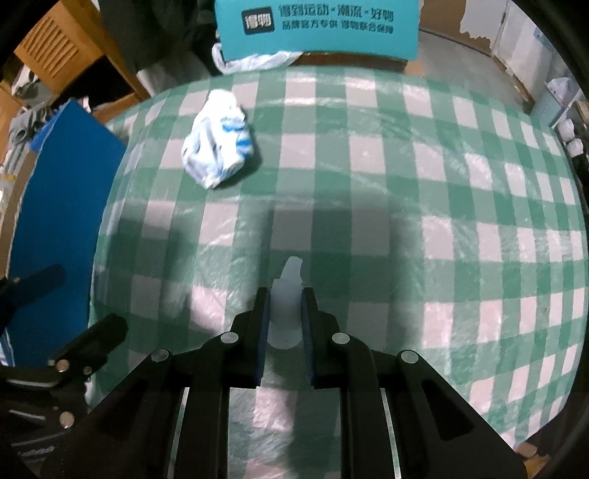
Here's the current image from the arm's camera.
1. Identify the one closer to the camera: the spot at pixel (431, 259) or the spot at pixel (378, 356). Return JSON.
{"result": "spot at pixel (378, 356)"}
2. Need the camera-distance difference: the spot at pixel (236, 88) minus the spot at pixel (201, 298). (in cm) Roughly is fine. Return JSON.
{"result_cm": 4}
3. The spot at pixel (106, 307) is less than 7 cm from camera, true? Return JSON.
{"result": false}
